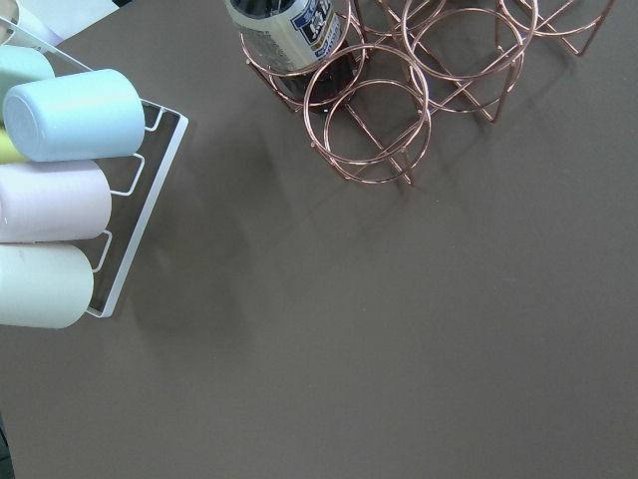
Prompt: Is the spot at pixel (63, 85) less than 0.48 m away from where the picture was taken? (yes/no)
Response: Yes.

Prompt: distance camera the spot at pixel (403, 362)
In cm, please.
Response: 41.0

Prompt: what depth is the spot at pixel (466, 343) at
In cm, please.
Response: 39.8

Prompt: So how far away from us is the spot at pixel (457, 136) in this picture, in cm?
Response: 41.8

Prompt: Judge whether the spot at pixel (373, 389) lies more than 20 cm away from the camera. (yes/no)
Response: Yes.

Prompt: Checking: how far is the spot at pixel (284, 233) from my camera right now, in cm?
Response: 45.2

